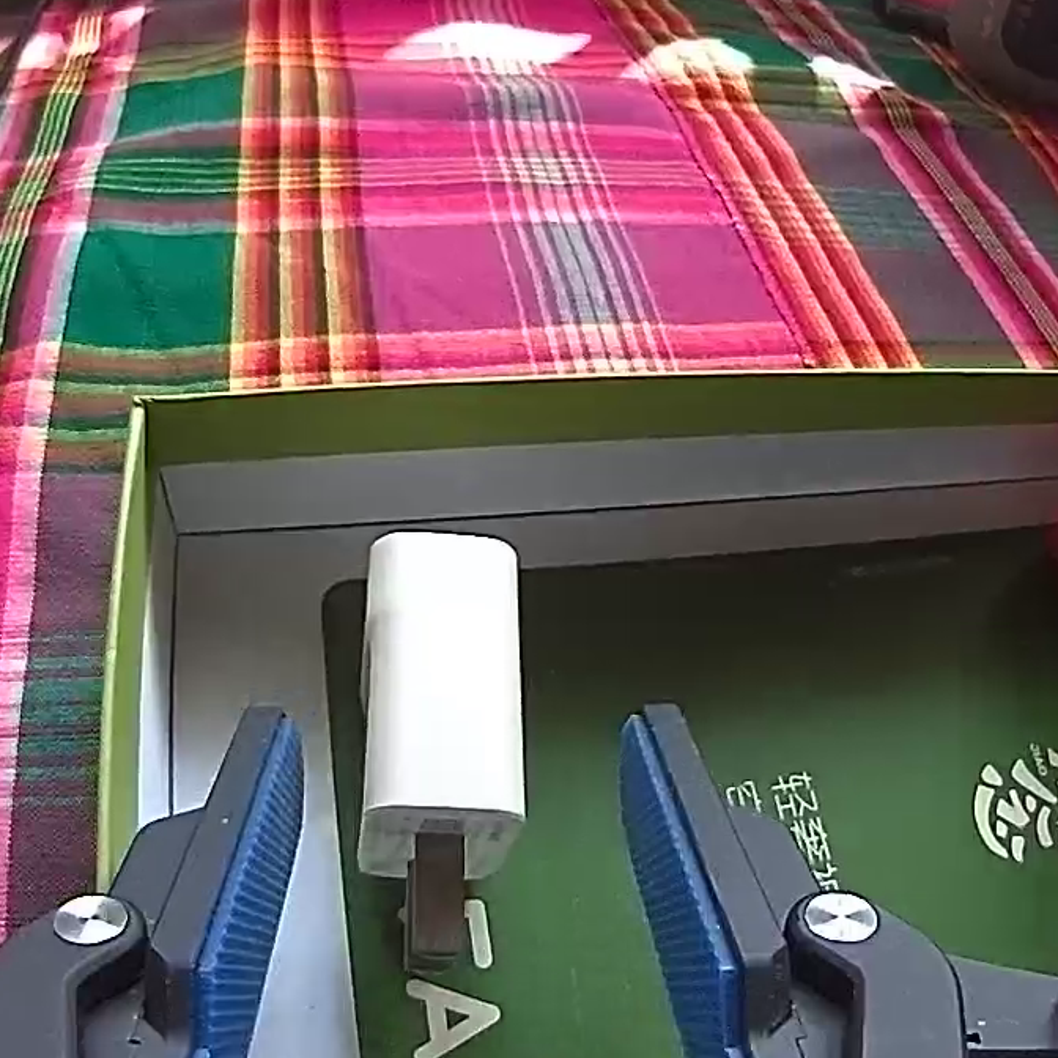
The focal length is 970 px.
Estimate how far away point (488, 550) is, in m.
0.132
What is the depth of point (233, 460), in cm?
15.3
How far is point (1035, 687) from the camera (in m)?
0.161
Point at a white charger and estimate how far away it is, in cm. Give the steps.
Location: (443, 773)
Edge pixels: (366, 747), (521, 753)
Size in pixels = √((521 - 366)² + (753 - 747)²) = 155 px
Physical size ≈ 1.9 cm
Distance = focal length · physical size / size in pixels = 970 · 1.9 / 155 = 11.9 cm
